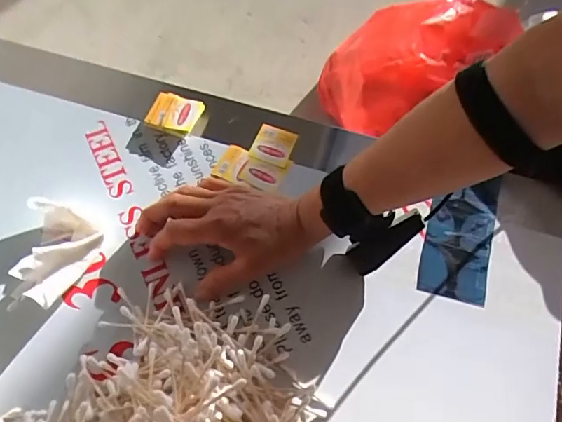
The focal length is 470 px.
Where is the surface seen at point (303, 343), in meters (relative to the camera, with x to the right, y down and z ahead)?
(0.019, 0.112, 0.402)

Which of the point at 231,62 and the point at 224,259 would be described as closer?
the point at 224,259

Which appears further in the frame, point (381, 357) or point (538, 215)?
point (538, 215)

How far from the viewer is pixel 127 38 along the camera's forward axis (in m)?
1.166

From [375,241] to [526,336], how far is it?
0.150 metres

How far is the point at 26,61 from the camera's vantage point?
56.8cm

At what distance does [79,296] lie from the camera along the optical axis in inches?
16.35

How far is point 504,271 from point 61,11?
1.225 m

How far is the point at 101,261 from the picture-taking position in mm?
432

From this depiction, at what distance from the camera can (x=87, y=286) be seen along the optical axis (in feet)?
1.378

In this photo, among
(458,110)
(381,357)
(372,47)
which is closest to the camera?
(458,110)

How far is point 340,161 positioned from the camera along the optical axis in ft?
1.755

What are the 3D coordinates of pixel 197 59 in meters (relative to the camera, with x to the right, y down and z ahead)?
(-0.201, -0.367, 1.144)

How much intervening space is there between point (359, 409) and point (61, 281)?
10.59 inches

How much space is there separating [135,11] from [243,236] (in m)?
1.036

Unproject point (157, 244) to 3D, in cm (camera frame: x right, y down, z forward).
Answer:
(-10.8, 3.0, 41.2)

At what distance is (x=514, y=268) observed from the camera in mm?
435

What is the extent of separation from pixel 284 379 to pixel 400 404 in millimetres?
95

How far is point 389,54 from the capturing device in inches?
35.83

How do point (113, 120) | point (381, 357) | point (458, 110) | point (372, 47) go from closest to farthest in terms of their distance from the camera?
point (458, 110)
point (381, 357)
point (113, 120)
point (372, 47)

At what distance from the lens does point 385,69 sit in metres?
0.881

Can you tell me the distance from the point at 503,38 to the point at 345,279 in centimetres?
94.6

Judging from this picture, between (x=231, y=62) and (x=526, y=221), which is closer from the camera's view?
(x=526, y=221)
